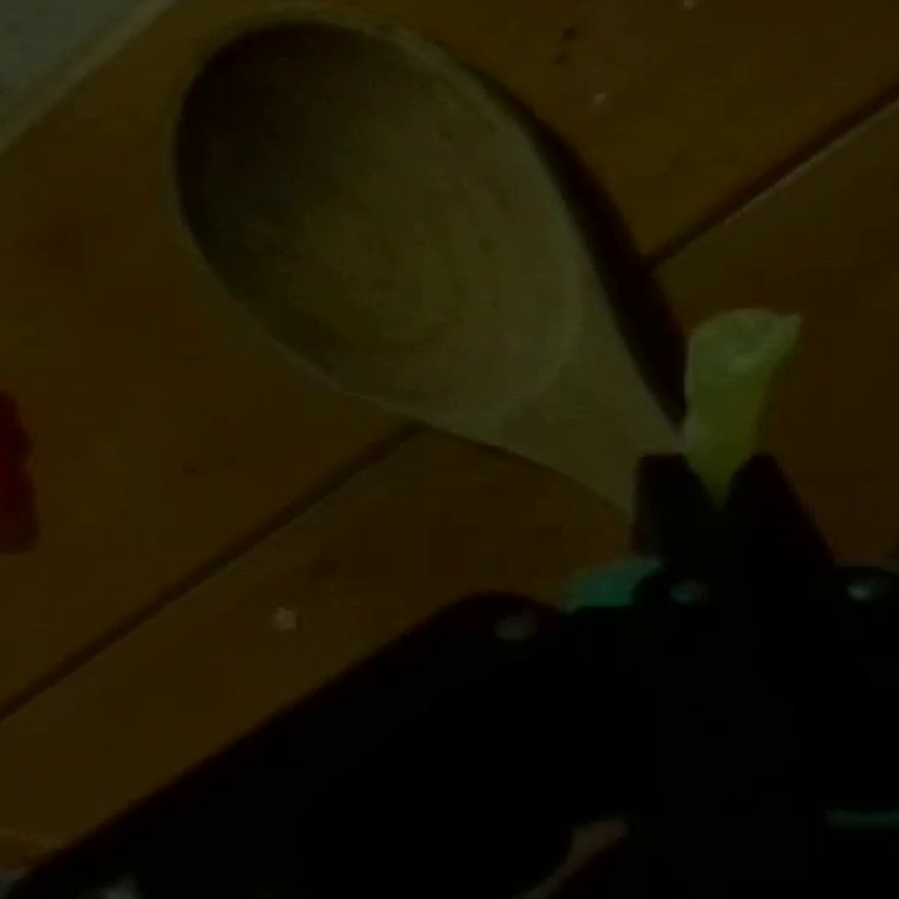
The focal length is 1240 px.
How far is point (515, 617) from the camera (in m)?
0.12
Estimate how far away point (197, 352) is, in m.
0.22
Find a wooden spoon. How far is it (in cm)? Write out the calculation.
Position in the image: (380, 217)
Opposite edges: (337, 385), (536, 136)
Size in pixels = sqrt((536 - 337)^2 + (385 - 136)^2) = 319 px
True size: about 5.3 cm
Depth = focal length * true size / size in pixels = 1240 * 5.3 / 319 = 20.6 cm
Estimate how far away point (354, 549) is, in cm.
22.8
